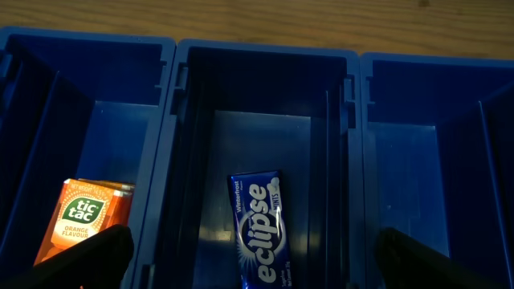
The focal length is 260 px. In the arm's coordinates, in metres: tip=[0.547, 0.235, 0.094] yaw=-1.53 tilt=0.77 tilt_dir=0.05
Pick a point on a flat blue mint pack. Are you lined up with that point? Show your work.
Flat blue mint pack: at (261, 225)
Where the gripper would land, going straight down: (257, 225)
Error right in the image ≈ 0.003 m
Error up in the image ≈ 0.001 m
Image right, in the arm's axes = (cos(yaw), sin(yaw)) = (cos(-1.53), sin(-1.53)) = (0.041, -0.999)
Image up, in the arm's axes = (-sin(yaw), cos(yaw)) = (0.999, 0.041)
Move = error right × image right + error up × image up = 0.003 × (0.041, -0.999) + 0.001 × (0.999, 0.041) = (0.001, -0.003) m
New position = tip + move = (0.547, 0.235) + (0.001, -0.003) = (0.548, 0.232) m
Distance to move = √(0.001² + (-0.003)²) = 0.003 m
Lined up (within 0.02 m)? 0.003 < 0.02, so yes
